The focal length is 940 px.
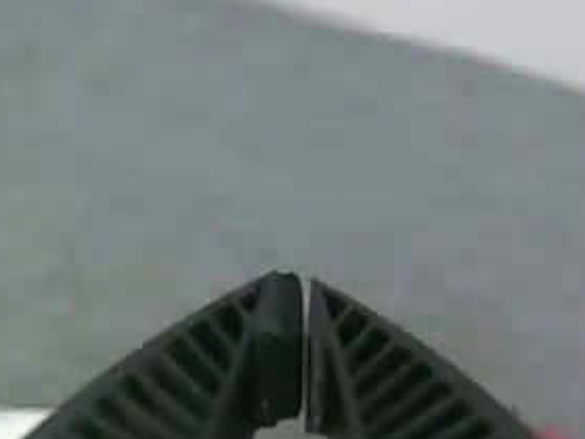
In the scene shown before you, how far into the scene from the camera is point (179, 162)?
46.7 centimetres

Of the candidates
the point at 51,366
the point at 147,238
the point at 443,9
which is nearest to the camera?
the point at 51,366

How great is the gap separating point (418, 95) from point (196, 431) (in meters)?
0.47

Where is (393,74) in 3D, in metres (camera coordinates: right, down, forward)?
(0.060, -0.086, 0.555)

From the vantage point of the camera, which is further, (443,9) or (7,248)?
(443,9)

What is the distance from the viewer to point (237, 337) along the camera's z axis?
0.406ft

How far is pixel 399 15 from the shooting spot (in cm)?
55.8

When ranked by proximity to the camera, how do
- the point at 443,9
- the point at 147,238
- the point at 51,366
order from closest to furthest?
the point at 51,366, the point at 147,238, the point at 443,9

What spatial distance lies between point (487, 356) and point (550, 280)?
0.07m

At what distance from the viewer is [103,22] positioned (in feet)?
1.62

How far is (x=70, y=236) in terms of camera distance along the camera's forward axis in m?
0.42

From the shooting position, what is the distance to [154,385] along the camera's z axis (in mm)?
108

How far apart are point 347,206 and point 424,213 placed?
0.05 meters

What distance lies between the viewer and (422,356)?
11.3cm

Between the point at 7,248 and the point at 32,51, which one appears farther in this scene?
the point at 32,51

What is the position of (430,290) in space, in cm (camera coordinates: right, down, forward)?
(7.1, 3.6, 48.3)

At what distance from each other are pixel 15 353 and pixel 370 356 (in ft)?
0.98

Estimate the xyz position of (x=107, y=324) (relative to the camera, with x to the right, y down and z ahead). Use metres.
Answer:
(-0.077, 0.044, 0.410)

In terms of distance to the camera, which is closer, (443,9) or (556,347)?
(556,347)

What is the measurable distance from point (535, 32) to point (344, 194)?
178mm

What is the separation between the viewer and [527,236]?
20.77 inches

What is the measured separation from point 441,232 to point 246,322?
1.286ft

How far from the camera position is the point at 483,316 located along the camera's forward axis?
487 mm
